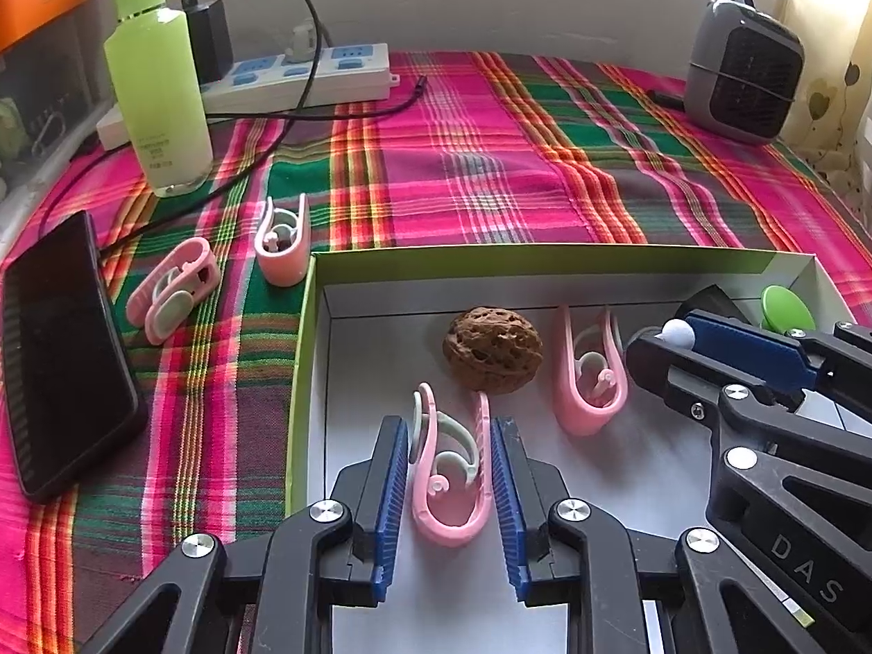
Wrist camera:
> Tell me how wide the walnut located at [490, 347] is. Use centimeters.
3.2 cm
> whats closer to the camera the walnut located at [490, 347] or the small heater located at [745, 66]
the walnut
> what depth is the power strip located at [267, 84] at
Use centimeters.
25.6 cm
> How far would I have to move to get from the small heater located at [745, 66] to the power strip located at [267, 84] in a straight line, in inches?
15.4 in
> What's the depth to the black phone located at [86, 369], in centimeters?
12.8 cm
